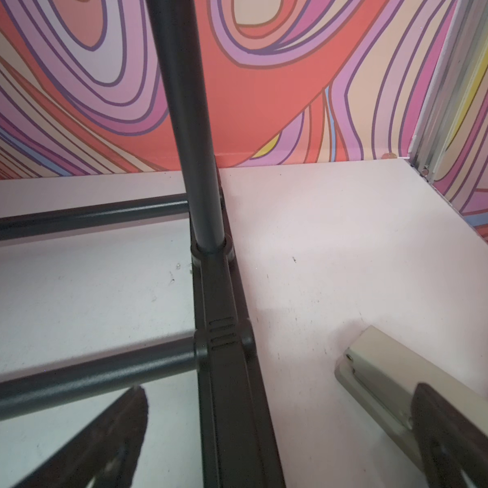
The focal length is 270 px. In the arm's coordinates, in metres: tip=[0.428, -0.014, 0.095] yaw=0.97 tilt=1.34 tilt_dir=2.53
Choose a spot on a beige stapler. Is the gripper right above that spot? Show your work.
Beige stapler: pixel (389, 380)
Where the gripper would land: (278, 452)
Offset right in the image ≈ 0.060 m
Offset up in the image ≈ 0.030 m
Image right, in the arm's axes = (cos(yaw), sin(yaw)) = (cos(0.97), sin(0.97)) = (0.565, 0.825)
Image up, in the arm's axes = (-sin(yaw), cos(yaw)) = (-0.825, 0.565)
Move = offset right × image right + offset up × image up = 0.060 × (0.565, 0.825) + 0.030 × (-0.825, 0.565) = (0.009, 0.066) m
New position = tip + move = (0.428, -0.014) + (0.009, 0.066) = (0.437, 0.052) m
Length of the move = √(0.009² + 0.066²) = 0.067 m
Lined up (within 0.02 m)? 0.067 ≥ 0.02, so no
